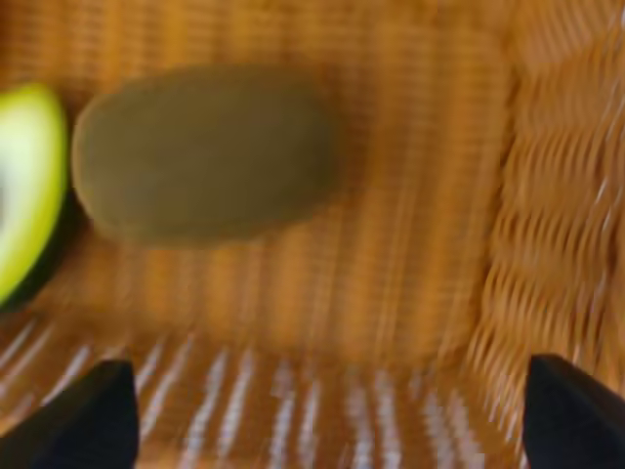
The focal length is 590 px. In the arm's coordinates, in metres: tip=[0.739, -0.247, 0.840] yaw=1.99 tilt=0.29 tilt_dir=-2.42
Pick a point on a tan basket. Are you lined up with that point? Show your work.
Tan basket: at (365, 336)
Going straight down, the gripper lands at: (347, 279)
Offset right in the picture ≈ 0.007 m
Offset up in the picture ≈ -0.023 m
Picture right, in the arm's axes = (cos(yaw), sin(yaw)) = (cos(1.99), sin(1.99)) = (-0.407, 0.913)
Picture up, in the arm's axes = (-sin(yaw), cos(yaw)) = (-0.913, -0.407)
Move = offset right × picture right + offset up × picture up = 0.007 × (-0.407, 0.913) + (-0.023) × (-0.913, -0.407) = (0.018, 0.016) m
Target = tip + move = (0.739, -0.247) + (0.018, 0.016) = (0.757, -0.231) m
Distance to move = √(0.018² + 0.016²) = 0.024 m
Lined up (within 0.02 m)? 0.024 ≥ 0.02, so no
